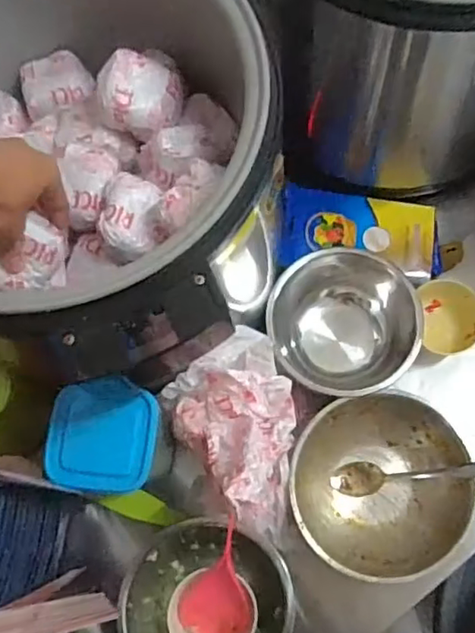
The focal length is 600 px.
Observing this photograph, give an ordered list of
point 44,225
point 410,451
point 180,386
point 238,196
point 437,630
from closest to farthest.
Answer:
point 238,196 → point 44,225 → point 180,386 → point 410,451 → point 437,630

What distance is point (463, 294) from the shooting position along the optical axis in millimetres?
694

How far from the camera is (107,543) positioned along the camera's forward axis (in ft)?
2.27

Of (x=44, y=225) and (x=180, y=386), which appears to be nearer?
(x=44, y=225)

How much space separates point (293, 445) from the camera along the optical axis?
62.2 centimetres

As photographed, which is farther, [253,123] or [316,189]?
[316,189]

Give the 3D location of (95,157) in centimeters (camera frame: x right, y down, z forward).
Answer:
(-12.6, -14.2, 56.7)

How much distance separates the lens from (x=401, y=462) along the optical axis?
26.47 inches

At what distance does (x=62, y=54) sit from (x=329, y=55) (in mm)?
275

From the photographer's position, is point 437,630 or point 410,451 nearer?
point 410,451

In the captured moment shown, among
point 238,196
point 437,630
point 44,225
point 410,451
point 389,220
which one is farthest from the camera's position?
point 437,630

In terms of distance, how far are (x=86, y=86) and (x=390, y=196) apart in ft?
1.25

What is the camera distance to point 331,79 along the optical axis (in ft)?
2.14

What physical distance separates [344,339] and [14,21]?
467 millimetres

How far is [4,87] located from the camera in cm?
64.6

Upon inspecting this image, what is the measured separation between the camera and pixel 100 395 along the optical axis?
0.57m

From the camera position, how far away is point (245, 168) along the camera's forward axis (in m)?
0.45

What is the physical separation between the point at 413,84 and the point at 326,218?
6.87 inches

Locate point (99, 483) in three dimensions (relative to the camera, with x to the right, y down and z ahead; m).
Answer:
(-0.125, 0.155, 0.551)

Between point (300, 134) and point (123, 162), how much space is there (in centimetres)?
21.8

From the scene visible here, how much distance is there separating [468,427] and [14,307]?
525 mm

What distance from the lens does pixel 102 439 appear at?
563 mm

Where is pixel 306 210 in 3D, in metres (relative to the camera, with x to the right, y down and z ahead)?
(0.085, -0.125, 0.725)
